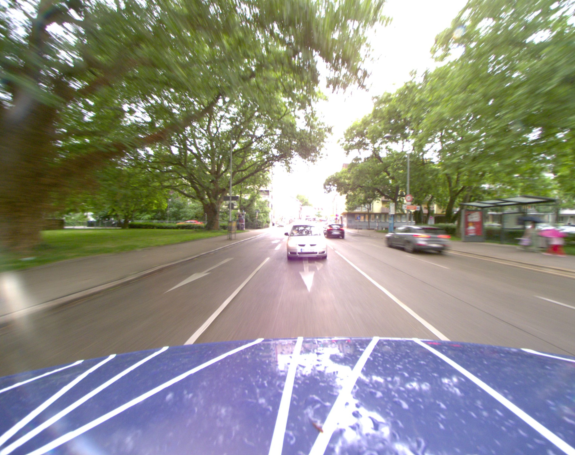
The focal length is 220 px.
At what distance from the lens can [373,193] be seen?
38.7m

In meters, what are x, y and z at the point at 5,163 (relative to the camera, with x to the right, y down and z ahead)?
(-9.05, -2.08, 7.83)

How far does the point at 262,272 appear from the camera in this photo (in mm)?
7740

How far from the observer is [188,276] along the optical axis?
7.58 metres

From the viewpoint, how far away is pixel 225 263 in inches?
388

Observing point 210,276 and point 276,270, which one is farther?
point 276,270

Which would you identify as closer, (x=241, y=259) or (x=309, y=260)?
(x=309, y=260)

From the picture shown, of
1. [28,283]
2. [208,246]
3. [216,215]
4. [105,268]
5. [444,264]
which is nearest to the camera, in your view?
[28,283]

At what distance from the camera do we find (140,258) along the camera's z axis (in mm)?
9992

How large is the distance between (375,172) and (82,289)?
28.9 metres

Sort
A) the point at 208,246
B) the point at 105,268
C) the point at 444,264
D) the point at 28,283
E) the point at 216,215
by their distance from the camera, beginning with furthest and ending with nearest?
the point at 216,215, the point at 208,246, the point at 444,264, the point at 105,268, the point at 28,283

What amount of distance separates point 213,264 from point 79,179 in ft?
18.7

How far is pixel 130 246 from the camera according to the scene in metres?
12.6

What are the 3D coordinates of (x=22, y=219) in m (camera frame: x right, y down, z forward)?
(-8.81, -0.28, 8.10)

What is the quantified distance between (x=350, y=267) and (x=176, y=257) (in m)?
7.61

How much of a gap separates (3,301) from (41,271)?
2754 mm

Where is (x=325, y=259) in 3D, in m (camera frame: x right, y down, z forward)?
(1.71, 1.39, 9.71)

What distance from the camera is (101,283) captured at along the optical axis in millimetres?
6401

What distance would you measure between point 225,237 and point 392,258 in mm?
16094

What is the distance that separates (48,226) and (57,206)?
76cm

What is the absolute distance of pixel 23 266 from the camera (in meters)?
7.26

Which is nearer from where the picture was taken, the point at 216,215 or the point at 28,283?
the point at 28,283

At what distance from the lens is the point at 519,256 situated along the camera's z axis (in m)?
9.53
